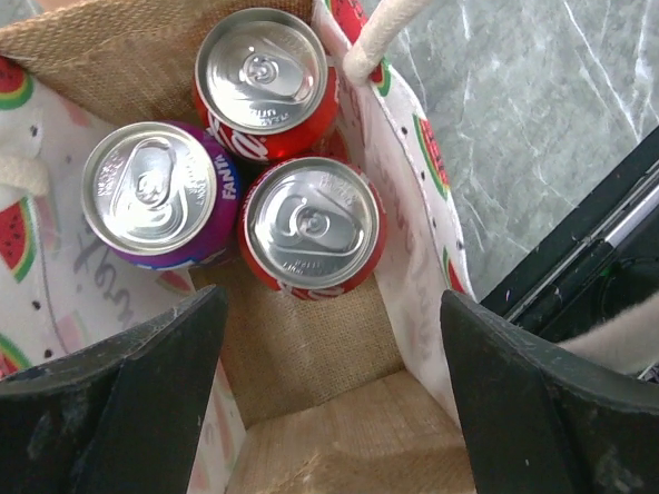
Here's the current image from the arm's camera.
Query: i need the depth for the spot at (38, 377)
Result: 7.6 centimeters
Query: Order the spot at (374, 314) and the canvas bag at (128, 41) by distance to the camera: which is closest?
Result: The canvas bag at (128, 41)
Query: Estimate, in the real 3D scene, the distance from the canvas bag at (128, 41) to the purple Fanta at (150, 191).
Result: 5.7 centimeters
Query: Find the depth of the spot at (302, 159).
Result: 17.7 centimeters
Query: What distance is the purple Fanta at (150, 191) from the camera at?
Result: 17.4 centimeters
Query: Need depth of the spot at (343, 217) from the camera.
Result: 17.8 centimeters
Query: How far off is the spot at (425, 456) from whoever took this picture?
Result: 15.9 centimeters
